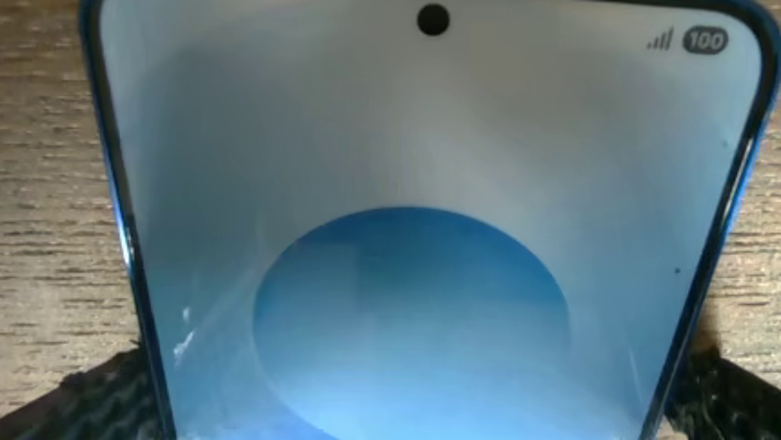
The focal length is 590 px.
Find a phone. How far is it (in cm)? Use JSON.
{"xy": [429, 148], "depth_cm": 6.5}
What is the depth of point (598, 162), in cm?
6.6
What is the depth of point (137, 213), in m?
0.069
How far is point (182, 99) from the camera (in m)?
0.063
